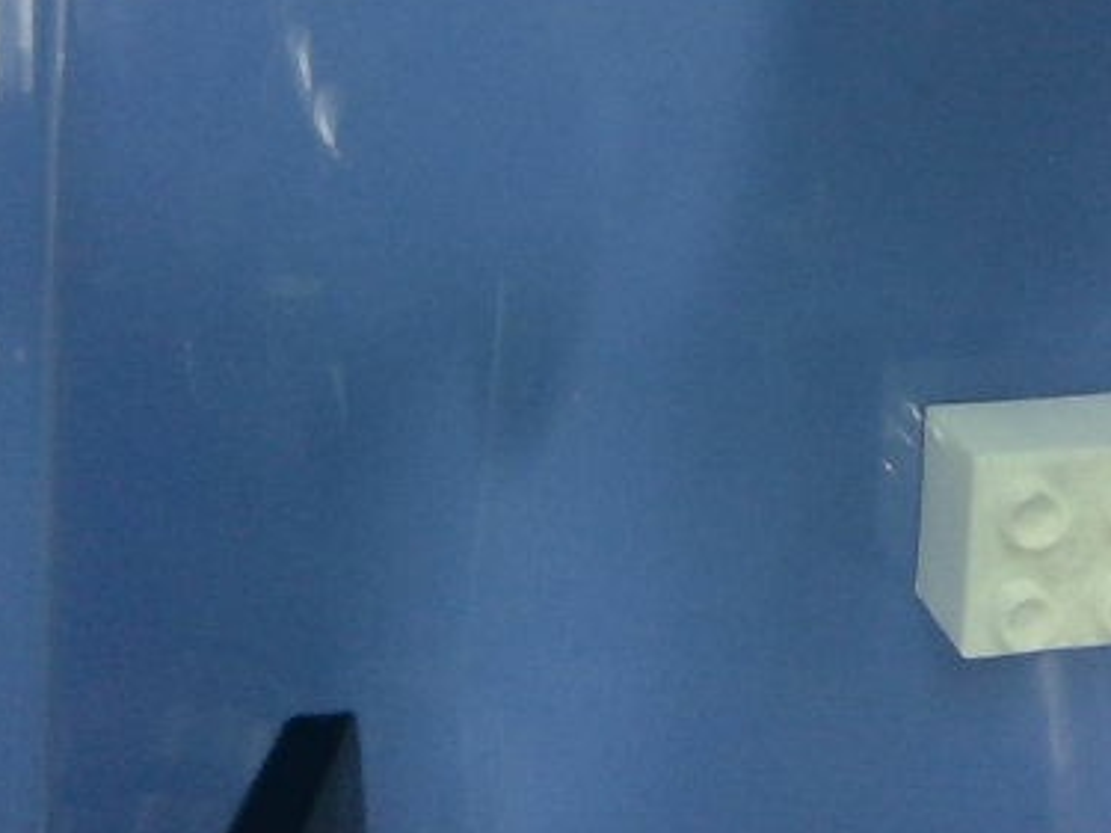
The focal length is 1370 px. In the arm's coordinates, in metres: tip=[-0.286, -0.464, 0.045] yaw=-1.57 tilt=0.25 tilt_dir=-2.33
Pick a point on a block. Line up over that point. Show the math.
Block: pixel (1050, 496)
Where the gripper would land: (680, 550)
Offset right in the image ≈ 0.048 m
Offset up in the image ≈ 0.015 m
Image right, in the arm's axes = (cos(yaw), sin(yaw)) = (cos(-1.57), sin(-1.57)) = (0.001, -1.000)
Image up, in the arm's axes = (-sin(yaw), cos(yaw)) = (1.000, 0.001)
Move = offset right × image right + offset up × image up = 0.048 × (0.001, -1.000) + 0.015 × (1.000, 0.001) = (0.015, -0.048) m
Goal = tip + move = (-0.286, -0.464) + (0.015, -0.048) = (-0.271, -0.512) m
Distance to move = √(0.015² + (-0.048)²) = 0.050 m
Lined up before the move (within 0.02 m)? 0.050 ≥ 0.02, so no
